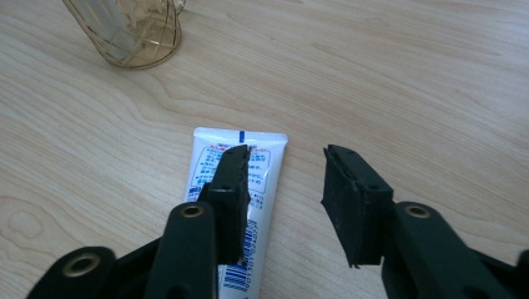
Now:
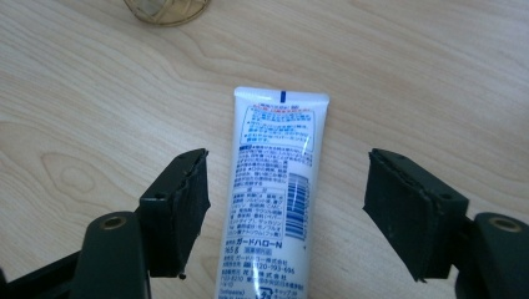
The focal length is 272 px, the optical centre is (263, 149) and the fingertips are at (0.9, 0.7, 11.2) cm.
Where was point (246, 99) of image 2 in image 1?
[205, 139]
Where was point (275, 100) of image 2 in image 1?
[233, 140]
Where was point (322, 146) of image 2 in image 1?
[278, 186]
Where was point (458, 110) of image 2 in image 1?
[418, 147]
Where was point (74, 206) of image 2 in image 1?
[17, 254]
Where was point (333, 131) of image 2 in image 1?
[292, 170]
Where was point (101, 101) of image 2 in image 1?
[63, 143]
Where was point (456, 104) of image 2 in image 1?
[415, 141]
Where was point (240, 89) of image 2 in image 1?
[199, 129]
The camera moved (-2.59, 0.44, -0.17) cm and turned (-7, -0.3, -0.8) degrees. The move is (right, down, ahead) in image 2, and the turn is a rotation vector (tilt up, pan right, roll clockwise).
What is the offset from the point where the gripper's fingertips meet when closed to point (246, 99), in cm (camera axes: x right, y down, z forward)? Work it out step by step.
Same point in image 1: (205, 139)
Lens distortion: small
With the camera's turn undone = (205, 139) rotated by (7, 0.3, 0.8) degrees = (206, 105)
Shift in x = 206 - 246 = -40 px
Pixels from centre = 206 - 263 = -57 px
Depth = (focal length × move right - pixels from centre × move ahead) / shift = (272 × (-2.59) - (-57) × (-0.17)) / (-40) = (-704.48 - 9.69) / (-40) = -714.17 / (-40) = 17.9 cm
Right of the camera = (x - centre x) × depth / focal length = (246 - 263) × 17.9 / 272 = -1.1 cm
Down from the camera = (y - centre y) × depth / focal length = (99 - 149) × 17.9 / 272 = -3.3 cm
From the fingertips = (right, down, depth) - fingertips = (-1.1, -3.3, 17.9) - (0.9, 0.7, 11.2) = (-2.0, -4.0, 6.7) cm
Would closing now pinch that exact spot? no
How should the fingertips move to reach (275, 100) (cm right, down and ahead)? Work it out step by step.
Same point in image 1: (233, 140)
Lens distortion: small
With the camera's turn undone = (233, 140) rotated by (7, 0.3, 0.8) degrees = (234, 106)
Shift in x = 234 - 275 = -41 px
Pixels from centre = 234 - 263 = -29 px
Depth = (focal length × move right - pixels from centre × move ahead) / shift = (272 × (-2.59) - (-29) × (-0.17)) / (-41) = (-704.48 - 4.93) / (-41) = -709.41 / (-41) = 17.3 cm
Right of the camera = (x - centre x) × depth / focal length = (275 - 263) × 17.3 / 272 = 0.8 cm
Down from the camera = (y - centre y) × depth / focal length = (100 - 149) × 17.3 / 272 = -3.1 cm
From the fingertips = (right, down, depth) - fingertips = (0.8, -3.1, 17.3) - (0.9, 0.7, 11.2) = (-0.1, -3.8, 6.1) cm
Would closing now pinch that exact spot? no
